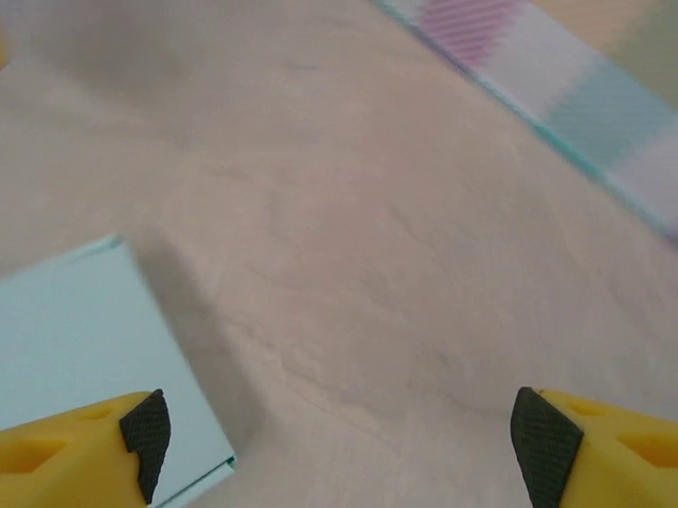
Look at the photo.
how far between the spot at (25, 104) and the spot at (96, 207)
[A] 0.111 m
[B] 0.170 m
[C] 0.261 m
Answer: [A] 0.111 m
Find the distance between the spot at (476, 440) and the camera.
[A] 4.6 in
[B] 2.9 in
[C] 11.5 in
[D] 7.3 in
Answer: [C] 11.5 in
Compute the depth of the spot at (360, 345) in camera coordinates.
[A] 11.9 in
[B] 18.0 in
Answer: [A] 11.9 in
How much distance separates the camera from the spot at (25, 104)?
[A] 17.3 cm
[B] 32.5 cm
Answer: [B] 32.5 cm
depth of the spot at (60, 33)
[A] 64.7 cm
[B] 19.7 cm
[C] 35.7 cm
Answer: [C] 35.7 cm
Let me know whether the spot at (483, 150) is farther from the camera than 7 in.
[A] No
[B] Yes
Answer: [B] Yes
